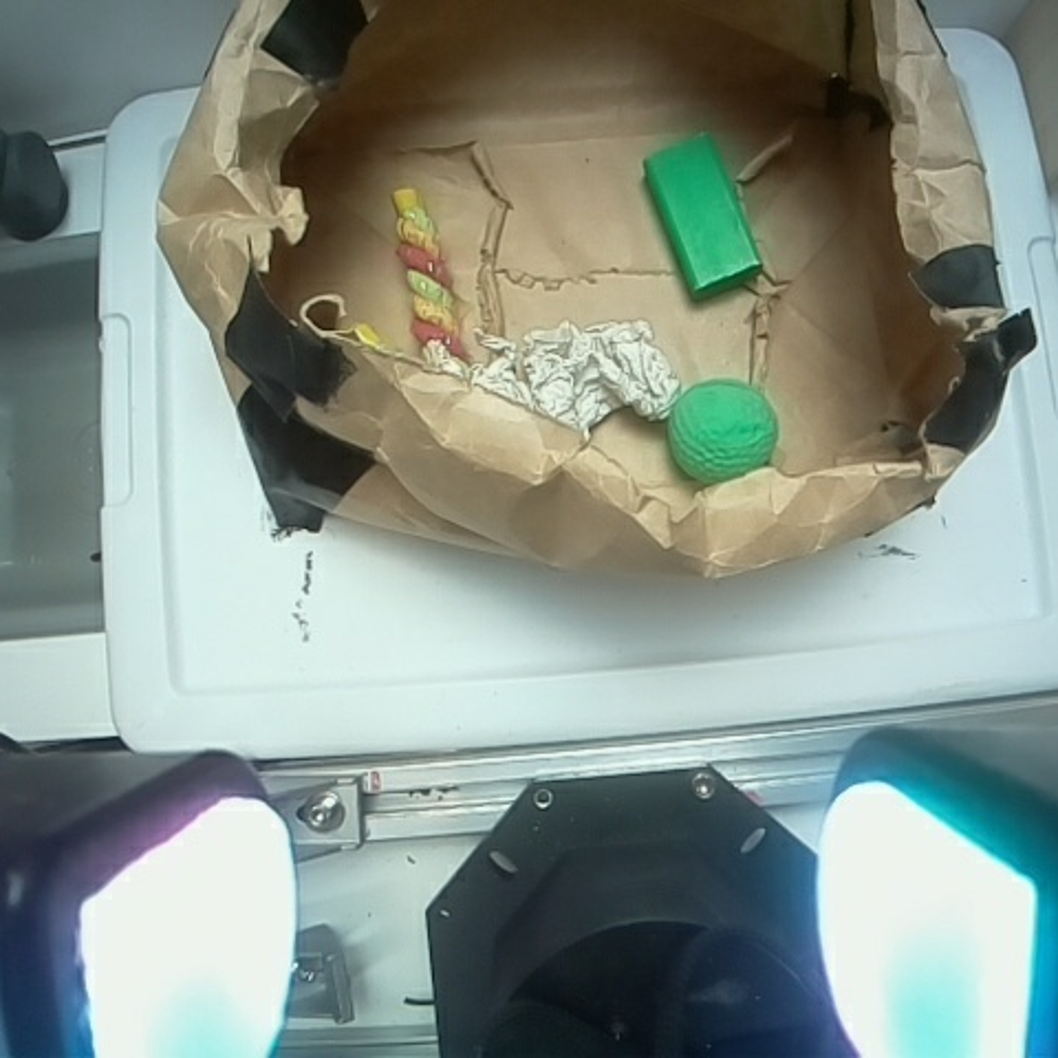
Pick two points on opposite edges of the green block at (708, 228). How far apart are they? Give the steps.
Actual size ≈ 6.6 cm
Edges: (675, 144), (733, 289)
Size in pixels = √((733 - 675)² + (289 - 144)²) = 156 px
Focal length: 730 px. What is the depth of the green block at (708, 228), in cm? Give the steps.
Depth = focal length · actual size / size in pixels = 730 · 6.6 / 156 = 30.9 cm
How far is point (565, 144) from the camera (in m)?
0.309
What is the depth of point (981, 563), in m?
0.286
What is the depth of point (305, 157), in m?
0.308
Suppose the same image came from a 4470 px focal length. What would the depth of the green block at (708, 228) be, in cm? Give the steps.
Depth = focal length · actual size / size in pixels = 4470 · 6.6 / 156 = 189.1 cm
